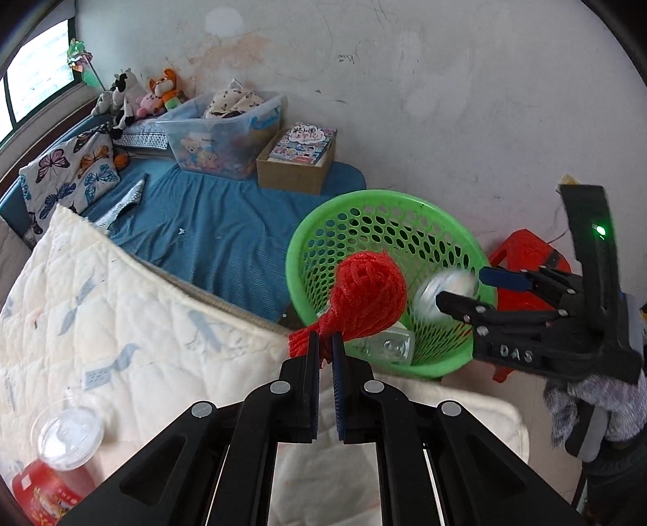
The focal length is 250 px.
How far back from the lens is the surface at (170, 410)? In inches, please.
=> 5.6
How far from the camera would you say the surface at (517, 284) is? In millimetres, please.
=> 178
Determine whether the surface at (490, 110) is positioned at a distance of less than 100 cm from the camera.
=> Yes.
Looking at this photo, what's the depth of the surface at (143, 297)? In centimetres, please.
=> 19.7
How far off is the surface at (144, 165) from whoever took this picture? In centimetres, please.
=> 92.0
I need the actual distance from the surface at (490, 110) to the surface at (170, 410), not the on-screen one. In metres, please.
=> 0.948
